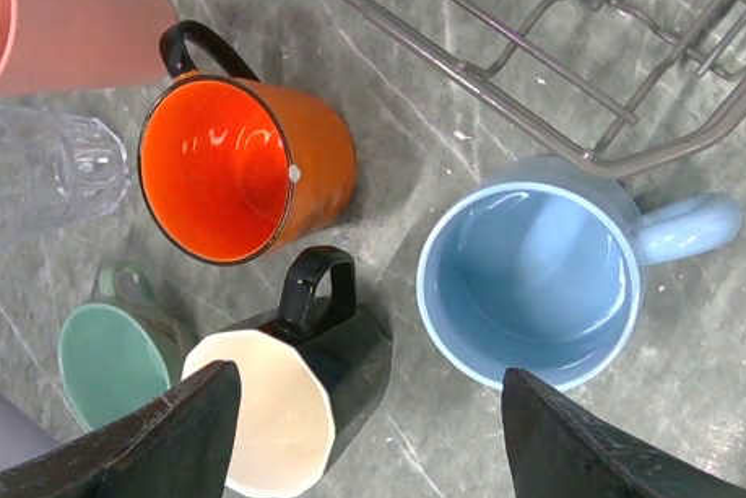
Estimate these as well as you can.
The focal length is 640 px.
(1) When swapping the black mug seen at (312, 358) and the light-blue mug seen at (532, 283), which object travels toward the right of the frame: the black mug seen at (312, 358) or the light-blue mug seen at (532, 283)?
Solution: the black mug
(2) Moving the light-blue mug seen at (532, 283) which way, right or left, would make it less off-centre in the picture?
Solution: left
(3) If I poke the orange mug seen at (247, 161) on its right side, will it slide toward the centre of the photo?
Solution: no
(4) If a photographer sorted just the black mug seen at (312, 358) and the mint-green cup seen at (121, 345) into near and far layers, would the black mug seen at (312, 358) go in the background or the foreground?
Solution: the foreground
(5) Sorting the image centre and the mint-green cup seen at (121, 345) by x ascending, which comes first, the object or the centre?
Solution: the object
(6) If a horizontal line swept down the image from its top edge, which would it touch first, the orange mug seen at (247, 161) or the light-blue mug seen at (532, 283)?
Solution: the orange mug
